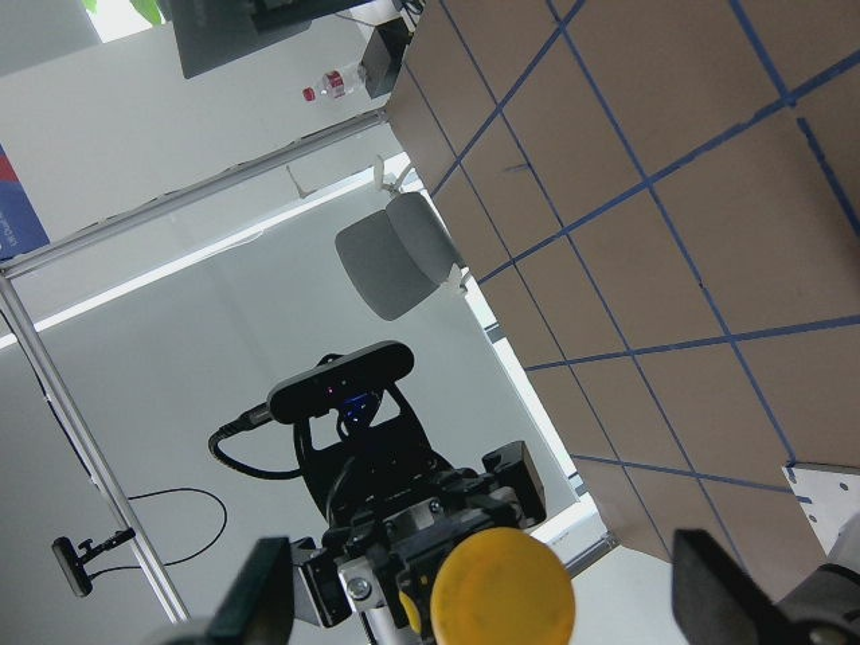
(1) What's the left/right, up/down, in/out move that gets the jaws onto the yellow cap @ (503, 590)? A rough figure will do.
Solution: I'd say 8 mm right, 18 mm down and 11 mm forward.
